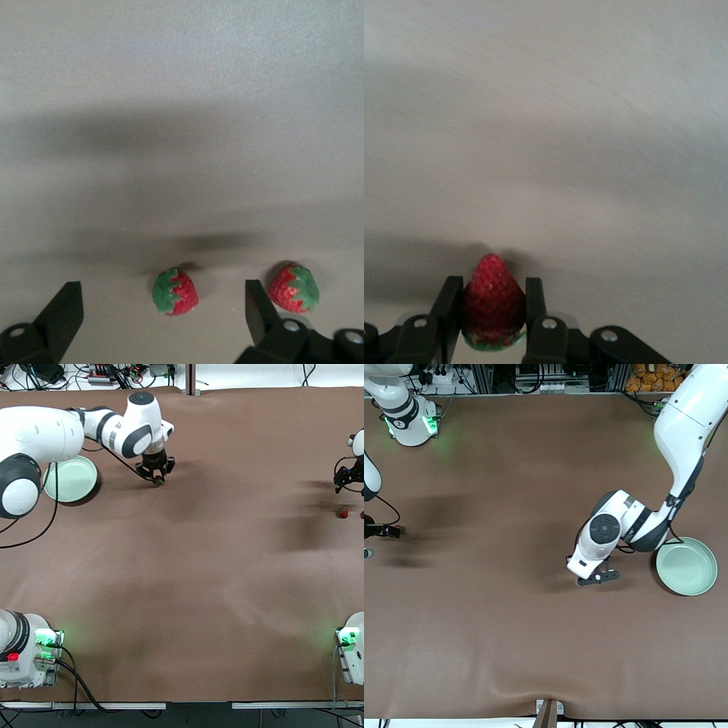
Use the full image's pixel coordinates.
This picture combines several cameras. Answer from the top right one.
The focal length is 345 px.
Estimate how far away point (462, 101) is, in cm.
14.8
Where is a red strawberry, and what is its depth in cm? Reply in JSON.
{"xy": [491, 300], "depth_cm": 14.3}
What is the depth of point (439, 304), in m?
0.134
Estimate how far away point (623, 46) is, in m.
0.143
